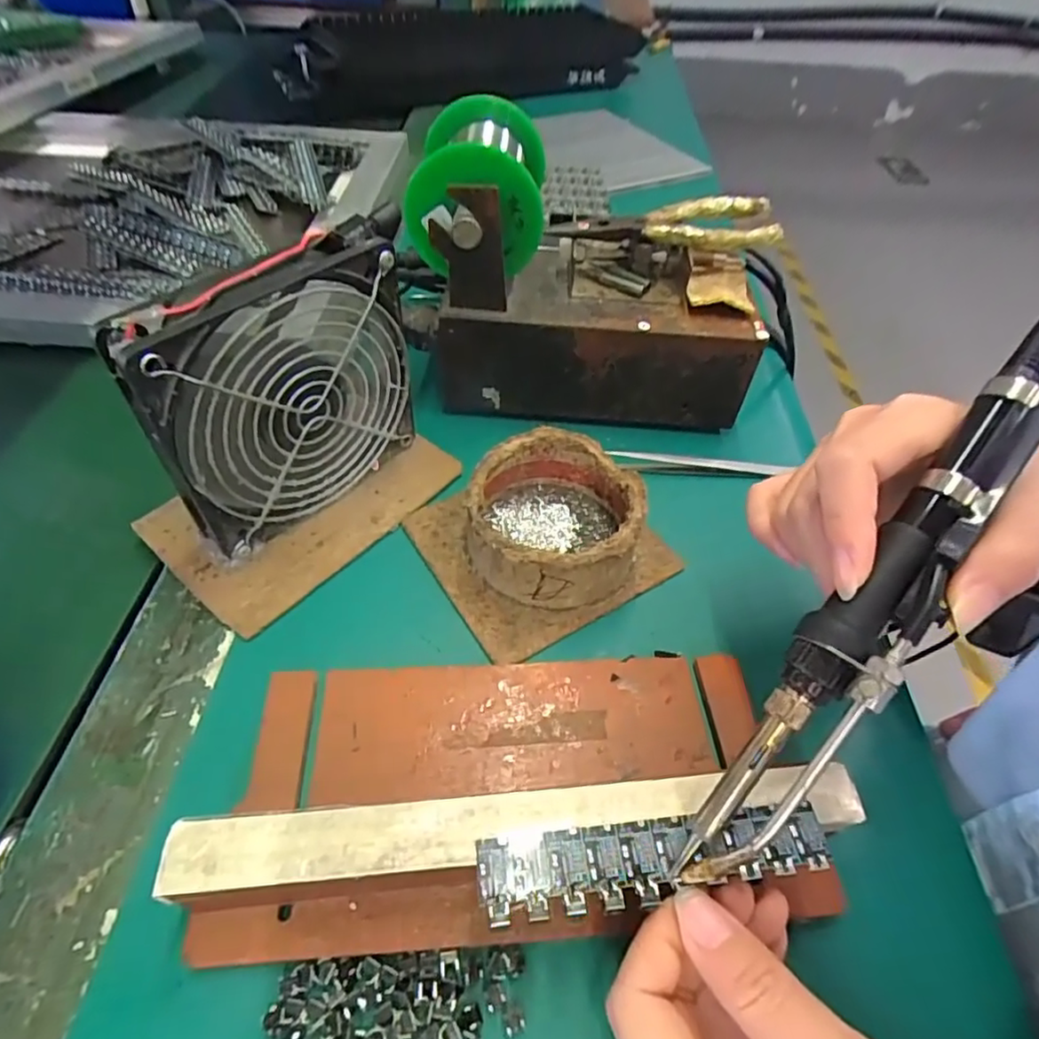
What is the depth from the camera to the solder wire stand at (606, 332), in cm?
35.4
